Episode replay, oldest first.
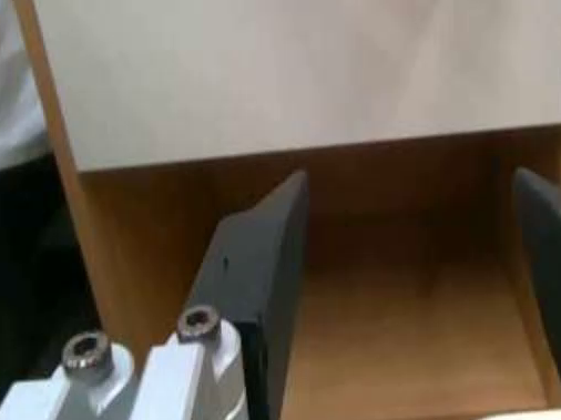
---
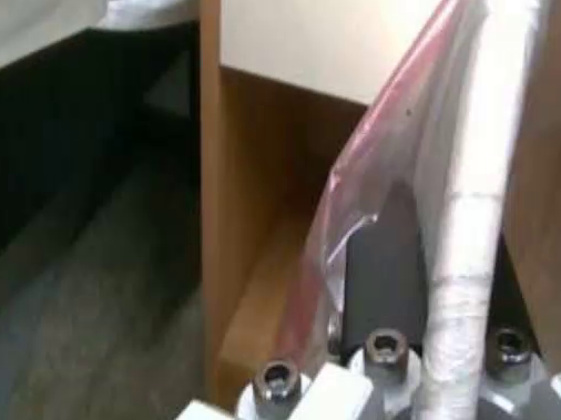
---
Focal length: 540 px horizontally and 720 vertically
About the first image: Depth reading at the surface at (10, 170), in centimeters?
roughly 51.3cm

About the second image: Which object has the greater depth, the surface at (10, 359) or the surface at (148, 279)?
the surface at (148, 279)

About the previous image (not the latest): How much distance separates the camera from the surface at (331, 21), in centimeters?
roughly 35.8cm

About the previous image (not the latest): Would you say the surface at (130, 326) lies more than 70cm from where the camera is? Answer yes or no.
no

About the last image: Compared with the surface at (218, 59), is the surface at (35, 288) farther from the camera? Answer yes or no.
yes

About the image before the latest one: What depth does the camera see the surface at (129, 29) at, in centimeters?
roughly 39.5cm

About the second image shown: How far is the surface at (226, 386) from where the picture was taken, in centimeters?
roughly 50.4cm

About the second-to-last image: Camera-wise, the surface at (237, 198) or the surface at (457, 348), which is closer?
the surface at (457, 348)

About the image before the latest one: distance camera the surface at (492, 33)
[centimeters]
roughly 33.7cm

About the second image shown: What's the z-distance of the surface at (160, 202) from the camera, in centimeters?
roughly 72.0cm

